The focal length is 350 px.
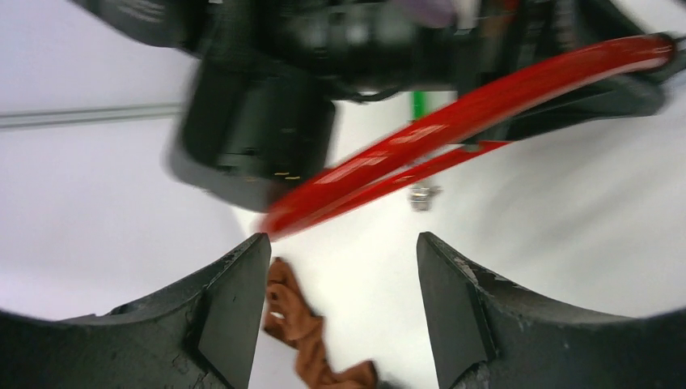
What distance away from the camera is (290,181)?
138 millimetres

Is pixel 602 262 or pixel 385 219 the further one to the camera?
pixel 385 219

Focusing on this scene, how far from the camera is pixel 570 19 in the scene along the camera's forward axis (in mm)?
124

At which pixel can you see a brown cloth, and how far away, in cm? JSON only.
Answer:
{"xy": [299, 340], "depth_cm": 61.6}

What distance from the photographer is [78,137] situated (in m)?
0.79

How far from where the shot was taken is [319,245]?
0.54 meters

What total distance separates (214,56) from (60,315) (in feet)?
2.23

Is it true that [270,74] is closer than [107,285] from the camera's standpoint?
Yes

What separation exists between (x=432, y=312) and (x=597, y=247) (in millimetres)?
193

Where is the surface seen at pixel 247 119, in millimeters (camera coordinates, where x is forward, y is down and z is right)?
(138, -30, -40)

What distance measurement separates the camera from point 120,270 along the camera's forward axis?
2.188ft

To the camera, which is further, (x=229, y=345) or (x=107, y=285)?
(x=107, y=285)

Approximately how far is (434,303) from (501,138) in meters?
0.11

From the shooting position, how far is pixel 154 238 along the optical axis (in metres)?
0.73

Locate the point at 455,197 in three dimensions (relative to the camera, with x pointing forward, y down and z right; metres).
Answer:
(0.329, 0.001, 0.101)

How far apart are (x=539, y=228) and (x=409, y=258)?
0.15 metres

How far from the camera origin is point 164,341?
0.06 m

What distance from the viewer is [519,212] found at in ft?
0.93
